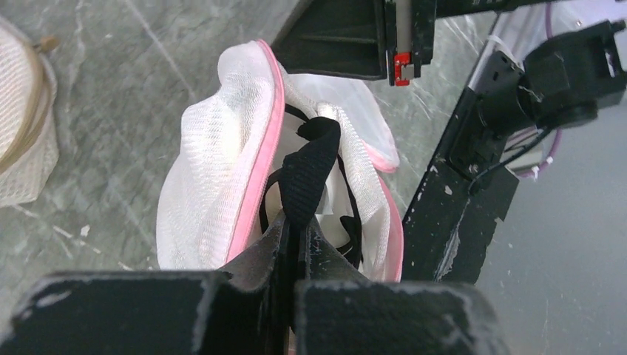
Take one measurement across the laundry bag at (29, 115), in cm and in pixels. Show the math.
Actual size ≈ 12.9 cm
Endpoints: (29, 40), (29, 201)
Apparent size = 201 − 40 = 161 px
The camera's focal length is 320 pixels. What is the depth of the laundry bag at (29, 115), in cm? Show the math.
Distance = focal length × actual size ÷ apparent size = 320 × 12.9 ÷ 161 = 25.6 cm
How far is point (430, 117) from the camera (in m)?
0.397
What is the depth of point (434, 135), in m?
0.394
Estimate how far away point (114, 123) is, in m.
0.282
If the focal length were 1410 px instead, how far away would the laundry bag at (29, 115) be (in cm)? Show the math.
Distance = focal length × actual size ÷ apparent size = 1410 × 12.9 ÷ 161 = 113.0 cm
